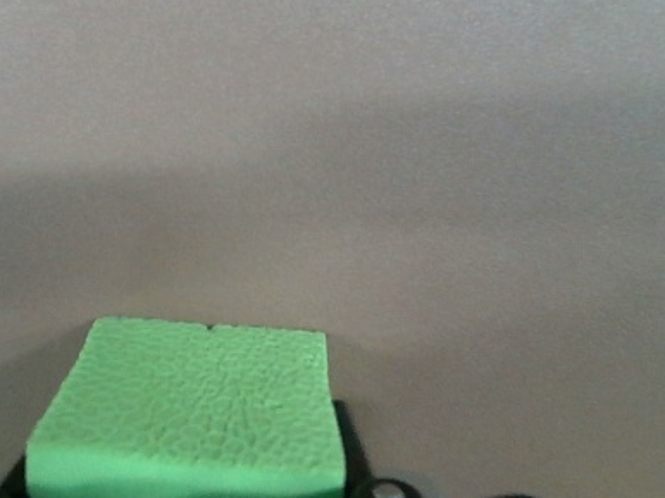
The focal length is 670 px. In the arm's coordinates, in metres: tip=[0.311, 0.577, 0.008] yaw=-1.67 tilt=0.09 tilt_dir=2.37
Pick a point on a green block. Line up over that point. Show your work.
Green block: pixel (185, 454)
Where the gripper would land: (201, 428)
Gap right in the image ≈ 0.002 m
Gap up in the image ≈ 0.021 m (as if seen from straight overhead; perspective puts the point's pixel below the landing spot)
Image right, in the arm's axes = (cos(yaw), sin(yaw)) = (cos(-1.67), sin(-1.67)) = (-0.099, -0.995)
Image up, in the arm's axes = (-sin(yaw), cos(yaw)) = (0.995, -0.099)
Move = gap right × image right + gap up × image up = 0.002 × (-0.099, -0.995) + 0.021 × (0.995, -0.099) = (0.021, -0.004) m
New position = tip + move = (0.311, 0.577) + (0.021, -0.004) = (0.332, 0.573) m
Length of the move = √(0.021² + (-0.004)²) = 0.021 m
Lined up to begin with (within 0.02 m)? 0.021 ≥ 0.02, so no
